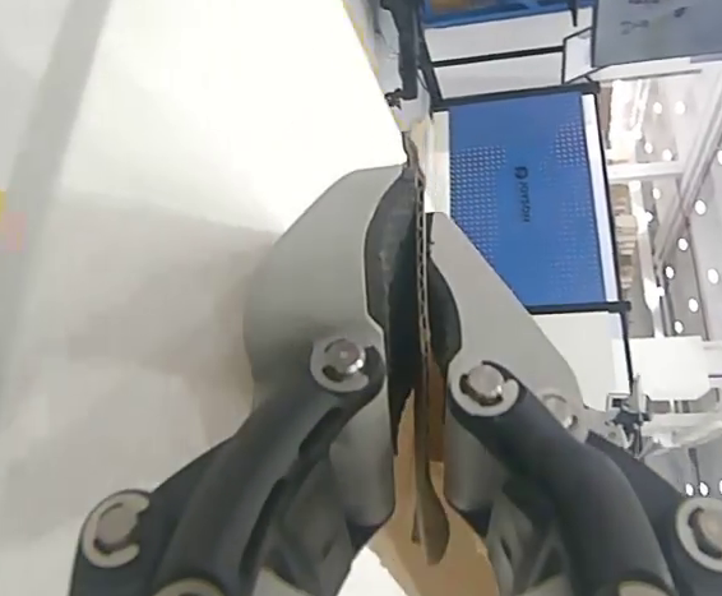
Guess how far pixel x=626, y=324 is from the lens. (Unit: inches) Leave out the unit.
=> 139.0
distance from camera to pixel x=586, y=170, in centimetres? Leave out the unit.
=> 371.4
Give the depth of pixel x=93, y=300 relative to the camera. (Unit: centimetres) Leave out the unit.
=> 15.2
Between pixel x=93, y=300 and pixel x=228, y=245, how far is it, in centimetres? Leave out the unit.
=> 6.4
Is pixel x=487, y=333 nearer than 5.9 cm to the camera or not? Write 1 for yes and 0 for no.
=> 0
